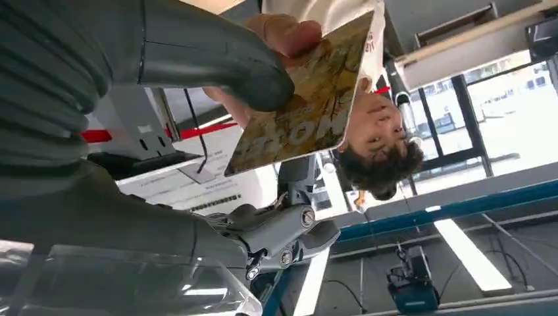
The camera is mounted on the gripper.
Relative to the camera, the point at (387, 61) sits at a depth of 6 feet.
